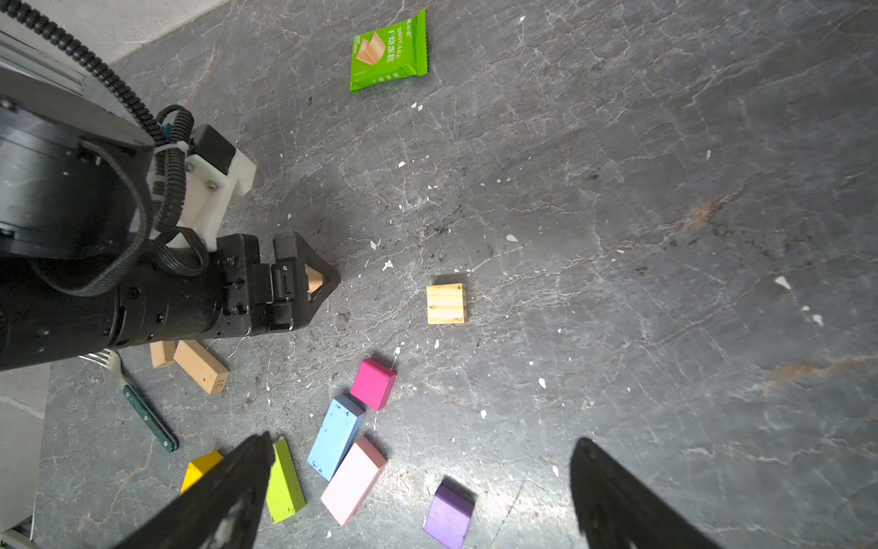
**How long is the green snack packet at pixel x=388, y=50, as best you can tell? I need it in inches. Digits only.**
3.0

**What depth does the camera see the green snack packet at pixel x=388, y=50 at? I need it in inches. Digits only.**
11.3

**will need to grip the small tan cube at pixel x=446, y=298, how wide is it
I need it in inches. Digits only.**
1.2

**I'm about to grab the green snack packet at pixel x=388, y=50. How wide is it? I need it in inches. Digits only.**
1.9

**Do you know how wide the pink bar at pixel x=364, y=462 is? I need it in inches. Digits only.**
1.3

